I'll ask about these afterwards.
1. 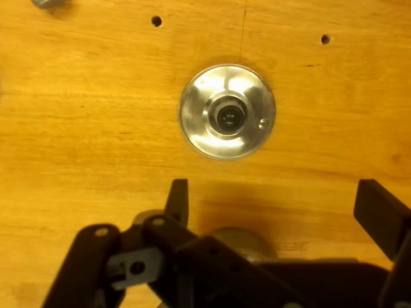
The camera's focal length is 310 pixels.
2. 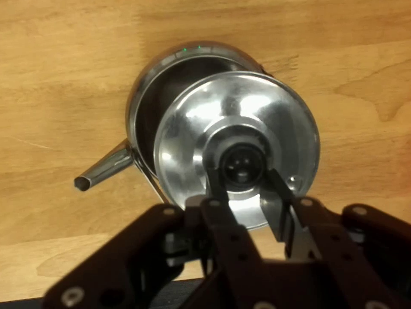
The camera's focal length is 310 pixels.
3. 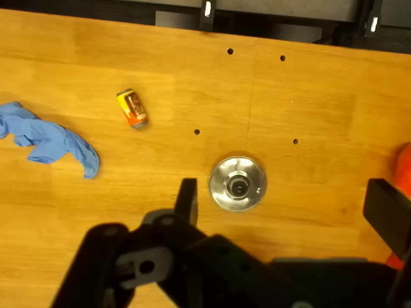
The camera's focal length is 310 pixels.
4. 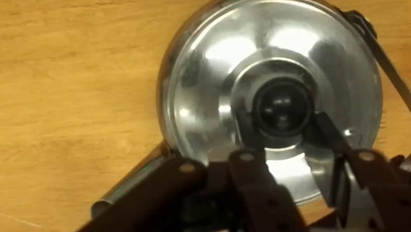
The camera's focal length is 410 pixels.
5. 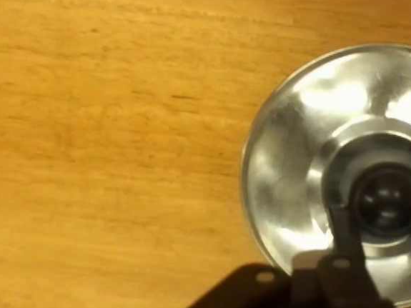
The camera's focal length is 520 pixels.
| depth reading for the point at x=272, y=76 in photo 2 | 27.6 centimeters. |
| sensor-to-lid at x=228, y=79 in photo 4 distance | 17.8 centimeters. |
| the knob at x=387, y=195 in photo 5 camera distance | 16.0 centimeters. |
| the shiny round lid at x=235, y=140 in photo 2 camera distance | 16.6 centimeters. |
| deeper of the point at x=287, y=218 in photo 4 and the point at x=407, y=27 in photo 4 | The point at x=407, y=27 in photo 4. |
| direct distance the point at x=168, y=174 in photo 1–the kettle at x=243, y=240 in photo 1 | 10.6 centimeters. |
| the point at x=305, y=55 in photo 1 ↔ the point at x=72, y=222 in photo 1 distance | 30.2 centimeters. |
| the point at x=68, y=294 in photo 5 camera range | 28.0 centimeters. |
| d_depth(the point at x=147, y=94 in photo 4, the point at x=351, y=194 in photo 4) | 15.2 centimeters. |
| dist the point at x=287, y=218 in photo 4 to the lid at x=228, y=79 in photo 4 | 9.4 centimeters. |
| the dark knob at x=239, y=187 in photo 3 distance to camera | 50.3 centimeters. |
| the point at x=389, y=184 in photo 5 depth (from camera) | 16.1 centimeters. |
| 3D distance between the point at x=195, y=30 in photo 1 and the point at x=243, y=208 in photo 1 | 19.2 centimeters. |
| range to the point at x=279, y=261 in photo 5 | 19.0 centimeters. |
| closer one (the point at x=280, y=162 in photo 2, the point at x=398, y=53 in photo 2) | The point at x=280, y=162 in photo 2. |
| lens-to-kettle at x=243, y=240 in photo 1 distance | 33.0 centimeters. |
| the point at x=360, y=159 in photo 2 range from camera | 31.4 centimeters. |
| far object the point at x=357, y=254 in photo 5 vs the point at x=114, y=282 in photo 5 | The point at x=114, y=282 in photo 5. |
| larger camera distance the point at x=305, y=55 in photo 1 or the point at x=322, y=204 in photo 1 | The point at x=322, y=204 in photo 1. |
